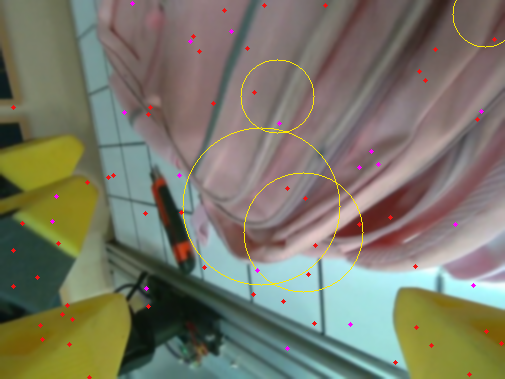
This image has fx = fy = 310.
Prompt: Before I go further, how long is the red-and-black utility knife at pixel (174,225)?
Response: approx. 17.1 centimeters

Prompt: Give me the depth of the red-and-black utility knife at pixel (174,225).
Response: approx. 44.5 centimeters

